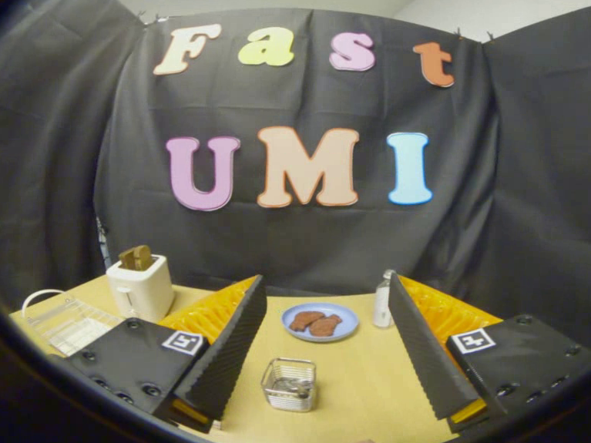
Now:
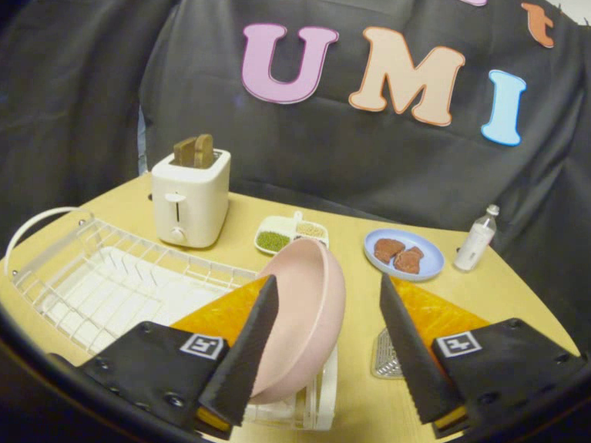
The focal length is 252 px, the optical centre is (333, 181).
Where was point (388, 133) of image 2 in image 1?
[301, 221]
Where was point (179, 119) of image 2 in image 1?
[128, 228]
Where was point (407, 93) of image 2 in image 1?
[308, 183]
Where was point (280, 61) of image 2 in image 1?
[199, 172]
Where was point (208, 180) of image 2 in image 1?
[145, 279]
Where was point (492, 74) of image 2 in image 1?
[390, 138]
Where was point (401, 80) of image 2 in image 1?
[299, 173]
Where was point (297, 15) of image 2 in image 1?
[205, 124]
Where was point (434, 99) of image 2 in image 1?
[335, 182]
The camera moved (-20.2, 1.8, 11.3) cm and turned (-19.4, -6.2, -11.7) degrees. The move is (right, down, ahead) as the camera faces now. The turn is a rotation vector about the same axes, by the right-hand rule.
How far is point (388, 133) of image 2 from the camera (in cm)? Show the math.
Same point in image 1: (301, 221)
Lens distortion: too large to triangulate
Estimated depth ≈ 79.7 cm
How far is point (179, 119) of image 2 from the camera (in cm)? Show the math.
Same point in image 1: (128, 228)
Lens distortion: too large to triangulate
Estimated depth ≈ 76.6 cm
